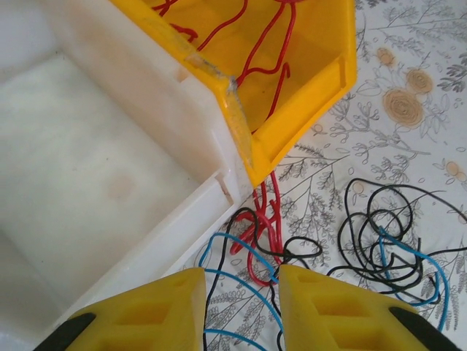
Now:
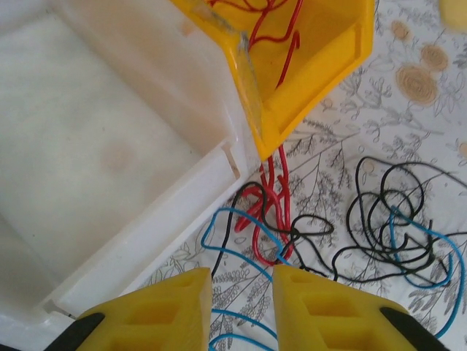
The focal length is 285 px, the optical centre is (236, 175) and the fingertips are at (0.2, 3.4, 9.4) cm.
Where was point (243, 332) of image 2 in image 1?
[240, 350]
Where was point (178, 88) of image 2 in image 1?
[175, 123]
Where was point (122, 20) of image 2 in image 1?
[124, 65]
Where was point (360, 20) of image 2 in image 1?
[343, 54]
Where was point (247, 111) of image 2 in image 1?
[238, 144]
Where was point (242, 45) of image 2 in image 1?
[231, 88]
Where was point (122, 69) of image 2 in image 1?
[124, 103]
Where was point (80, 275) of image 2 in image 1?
[86, 300]
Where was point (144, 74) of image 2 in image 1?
[144, 110]
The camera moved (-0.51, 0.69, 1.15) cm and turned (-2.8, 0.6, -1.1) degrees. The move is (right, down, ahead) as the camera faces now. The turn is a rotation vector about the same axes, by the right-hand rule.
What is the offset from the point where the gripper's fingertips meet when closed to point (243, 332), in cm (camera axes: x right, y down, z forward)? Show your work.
Same point in image 1: (240, 350)
Lens distortion: small
With the camera's turn undone = (240, 350) rotated by (2.8, -0.6, 1.1) degrees = (234, 331)
Parallax in x = 234 - 243 = -9 px, too small to triangulate
Depth ≈ 15.2 cm
Right of the camera = (x - centre x) · depth / focal length = (243 - 236) · 15.2 / 285 = 0.4 cm
Down from the camera = (y - centre y) · depth / focal length = (332 - 175) · 15.2 / 285 = 8.4 cm
Offset = (right, down, depth) - fingertips = (0.4, 8.4, 15.2) - (0.2, 3.4, 9.4) = (0.2, 5.0, 5.8) cm
If I closed now, would that point be between the fingertips? no
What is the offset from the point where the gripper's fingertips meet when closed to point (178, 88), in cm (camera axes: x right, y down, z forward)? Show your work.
Same point in image 1: (175, 123)
Lens distortion: small
With the camera's turn undone = (175, 123) rotated by (2.8, -0.6, 1.1) degrees = (172, 107)
Parallax in y = 107 - 88 = 19 px
Pixels from centre = 107 - 175 = -68 px
Depth = (focal length · move down - pixels from centre · move ahead) / parallax = (285 · 0.69 - (-68) · 1.15) / 19 = (196.65 - (-78.2)) / 19 = 274.85 / 19 = 14.5 cm
Right of the camera = (x - centre x) · depth / focal length = (178 - 236) · 14.5 / 285 = -3.0 cm
Down from the camera = (y - centre y) · depth / focal length = (88 - 175) · 14.5 / 285 = -4.4 cm
Offset = (right, down, depth) - fingertips = (-3.0, -4.4, 14.5) - (0.2, 3.4, 9.4) = (-3.2, -7.8, 5.1) cm
If I closed now, would that point be between the fingertips? no
